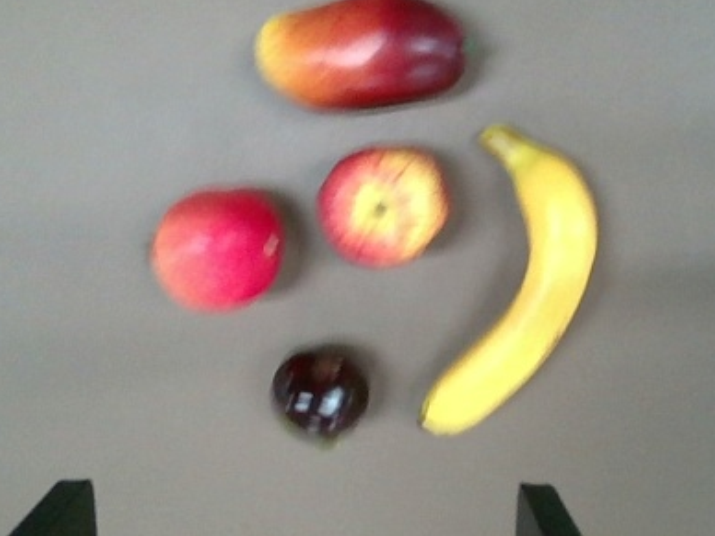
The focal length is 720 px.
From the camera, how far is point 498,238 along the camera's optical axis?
1.464 feet

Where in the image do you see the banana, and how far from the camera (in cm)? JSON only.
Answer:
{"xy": [529, 286], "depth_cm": 41.1}

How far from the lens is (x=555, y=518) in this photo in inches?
5.25

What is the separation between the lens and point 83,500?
14.5 cm

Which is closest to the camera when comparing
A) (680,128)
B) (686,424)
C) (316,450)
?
(680,128)

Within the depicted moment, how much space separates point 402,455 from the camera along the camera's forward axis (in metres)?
0.488

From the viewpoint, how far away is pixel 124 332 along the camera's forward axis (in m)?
0.515

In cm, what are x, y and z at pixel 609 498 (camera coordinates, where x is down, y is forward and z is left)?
(14.8, 46.3, -16.2)

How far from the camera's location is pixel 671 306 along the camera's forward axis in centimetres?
43.2

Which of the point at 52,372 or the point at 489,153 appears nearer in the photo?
the point at 489,153

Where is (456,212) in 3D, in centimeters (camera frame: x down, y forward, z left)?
(-3.5, 44.8, -6.2)

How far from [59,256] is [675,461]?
43.9 cm

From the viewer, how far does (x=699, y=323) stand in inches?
16.93

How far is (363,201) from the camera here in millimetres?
393

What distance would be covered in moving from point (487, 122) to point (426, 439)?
0.694ft

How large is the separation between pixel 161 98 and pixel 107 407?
0.231m

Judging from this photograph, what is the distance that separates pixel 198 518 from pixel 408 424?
18.0cm

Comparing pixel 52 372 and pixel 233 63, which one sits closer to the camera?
pixel 233 63
